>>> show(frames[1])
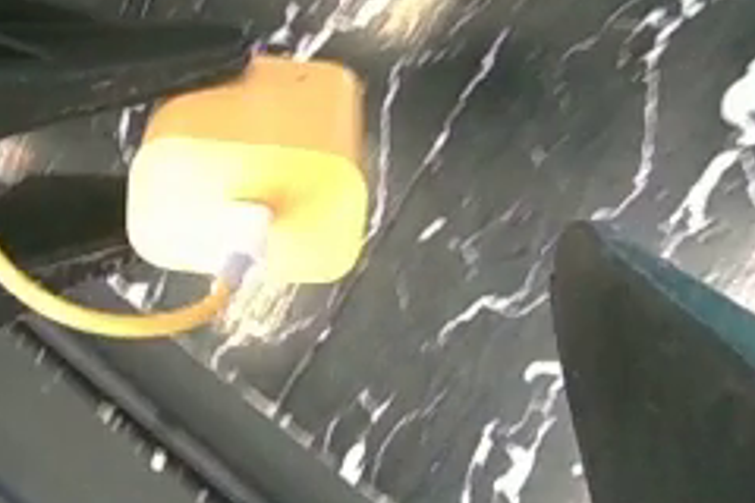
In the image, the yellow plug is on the left.
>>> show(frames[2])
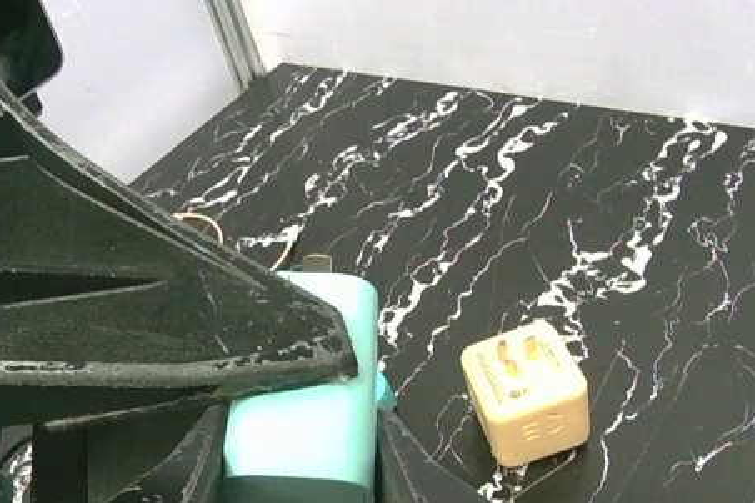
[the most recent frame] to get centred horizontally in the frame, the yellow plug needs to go left.
